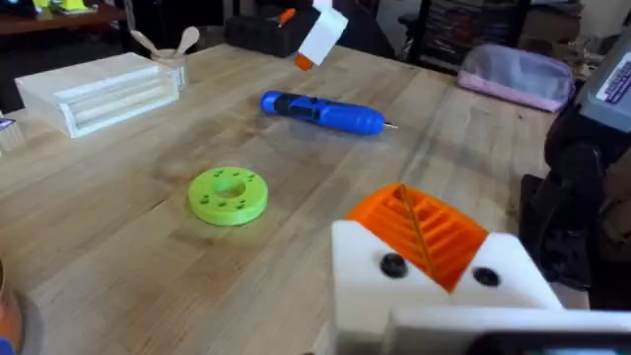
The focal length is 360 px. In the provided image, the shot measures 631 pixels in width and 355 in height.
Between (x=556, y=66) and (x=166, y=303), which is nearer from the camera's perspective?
(x=166, y=303)

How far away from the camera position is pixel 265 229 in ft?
1.292

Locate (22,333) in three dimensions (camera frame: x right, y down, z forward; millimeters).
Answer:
(-221, 116, 274)

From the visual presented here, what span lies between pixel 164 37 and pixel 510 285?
86.16 inches

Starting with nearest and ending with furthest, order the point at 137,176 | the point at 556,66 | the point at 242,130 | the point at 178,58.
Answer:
1. the point at 137,176
2. the point at 242,130
3. the point at 178,58
4. the point at 556,66

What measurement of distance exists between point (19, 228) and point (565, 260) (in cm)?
56.1

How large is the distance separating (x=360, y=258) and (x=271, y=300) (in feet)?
0.756

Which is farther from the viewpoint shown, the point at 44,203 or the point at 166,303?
the point at 44,203

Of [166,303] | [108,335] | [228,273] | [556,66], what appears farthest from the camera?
[556,66]

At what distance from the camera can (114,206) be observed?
39.6 centimetres

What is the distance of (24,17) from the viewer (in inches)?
47.43

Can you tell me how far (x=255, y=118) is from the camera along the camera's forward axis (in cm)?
59.3

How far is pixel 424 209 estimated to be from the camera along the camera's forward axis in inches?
5.87

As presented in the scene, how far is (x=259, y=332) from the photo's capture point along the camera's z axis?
29.8 cm

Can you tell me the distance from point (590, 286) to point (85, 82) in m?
0.674

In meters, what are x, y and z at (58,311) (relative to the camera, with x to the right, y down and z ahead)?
(-0.208, 0.106, 0.294)

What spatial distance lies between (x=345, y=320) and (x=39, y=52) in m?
3.543

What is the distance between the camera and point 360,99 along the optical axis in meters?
0.710

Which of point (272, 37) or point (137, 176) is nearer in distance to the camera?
point (137, 176)

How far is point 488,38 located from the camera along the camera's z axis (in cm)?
167.9

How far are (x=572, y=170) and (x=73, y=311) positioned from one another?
489 millimetres

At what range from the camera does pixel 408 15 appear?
1.841 m

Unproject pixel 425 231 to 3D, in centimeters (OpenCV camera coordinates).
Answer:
(4.3, 1.9, 13.8)
